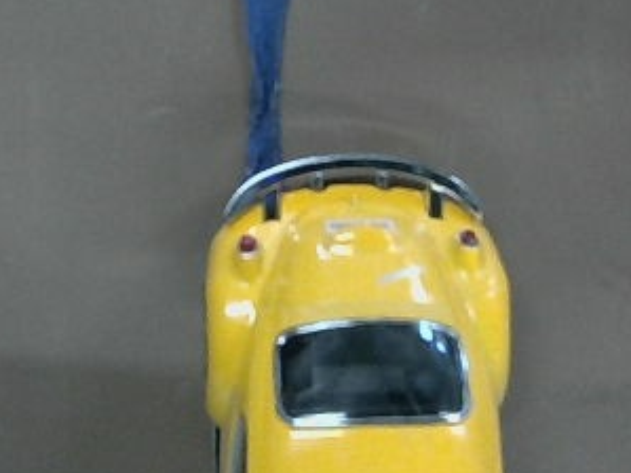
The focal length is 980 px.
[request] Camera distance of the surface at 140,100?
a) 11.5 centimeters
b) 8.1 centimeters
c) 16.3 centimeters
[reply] c
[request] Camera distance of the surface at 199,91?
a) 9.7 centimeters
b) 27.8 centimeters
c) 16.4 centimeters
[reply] c
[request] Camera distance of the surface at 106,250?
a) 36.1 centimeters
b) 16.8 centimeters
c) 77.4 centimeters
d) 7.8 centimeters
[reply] b
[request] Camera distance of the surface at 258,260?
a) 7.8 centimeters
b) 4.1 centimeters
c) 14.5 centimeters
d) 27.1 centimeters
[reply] c
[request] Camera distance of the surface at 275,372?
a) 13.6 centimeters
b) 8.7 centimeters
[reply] a
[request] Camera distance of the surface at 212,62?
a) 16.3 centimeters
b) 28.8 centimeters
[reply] a
